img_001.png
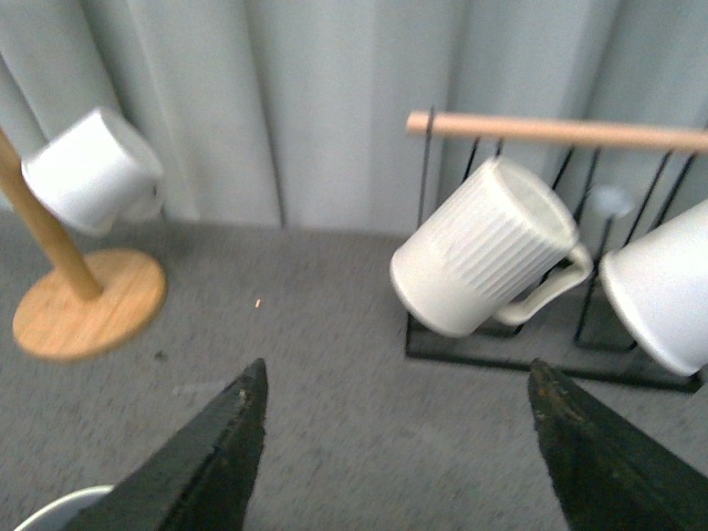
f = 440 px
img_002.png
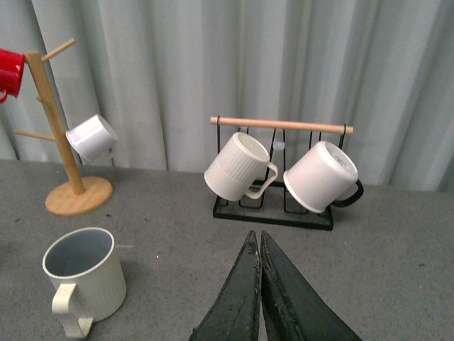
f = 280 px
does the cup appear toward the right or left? left
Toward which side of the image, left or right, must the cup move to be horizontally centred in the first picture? left
